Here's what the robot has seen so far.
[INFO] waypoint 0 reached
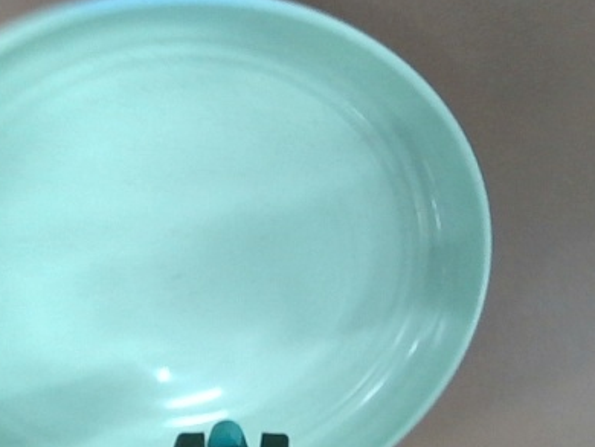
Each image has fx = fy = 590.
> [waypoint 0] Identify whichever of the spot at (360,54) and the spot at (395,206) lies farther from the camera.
the spot at (395,206)
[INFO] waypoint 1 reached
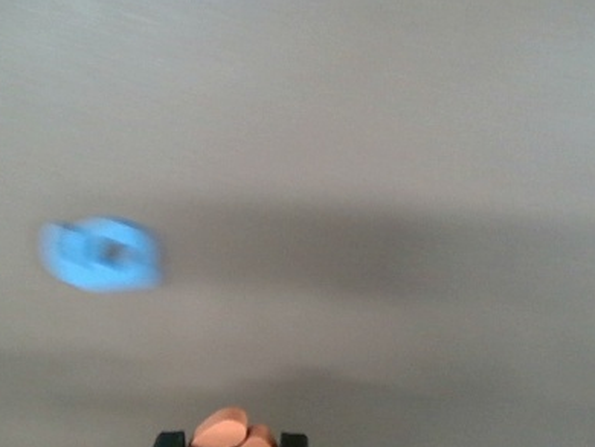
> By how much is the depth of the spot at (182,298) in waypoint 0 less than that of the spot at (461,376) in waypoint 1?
41 mm
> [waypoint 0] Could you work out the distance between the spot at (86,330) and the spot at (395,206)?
109 mm
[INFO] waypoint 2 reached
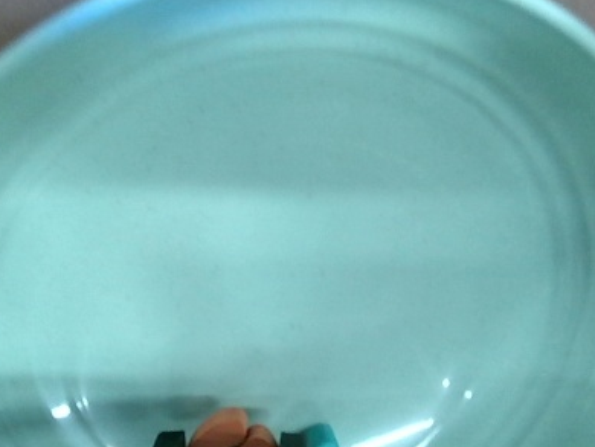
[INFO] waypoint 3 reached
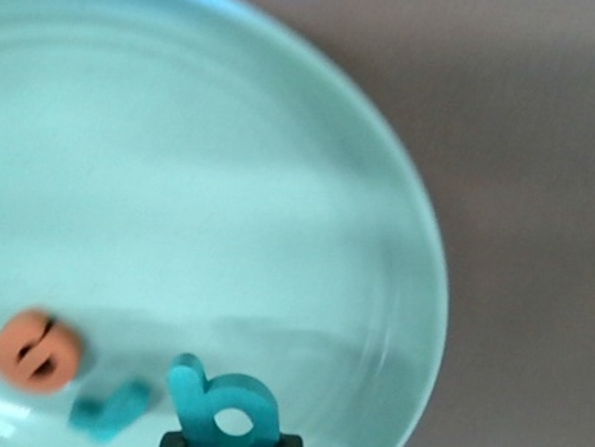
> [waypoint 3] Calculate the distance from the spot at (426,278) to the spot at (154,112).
84 mm
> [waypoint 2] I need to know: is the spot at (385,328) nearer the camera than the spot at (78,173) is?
nope
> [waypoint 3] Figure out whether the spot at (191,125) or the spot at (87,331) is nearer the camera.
the spot at (191,125)
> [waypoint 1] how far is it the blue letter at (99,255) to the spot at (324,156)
87 mm
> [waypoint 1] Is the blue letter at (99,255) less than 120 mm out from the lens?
nope
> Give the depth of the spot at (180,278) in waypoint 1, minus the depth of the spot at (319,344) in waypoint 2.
57 mm
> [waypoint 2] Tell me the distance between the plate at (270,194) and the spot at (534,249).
74 mm
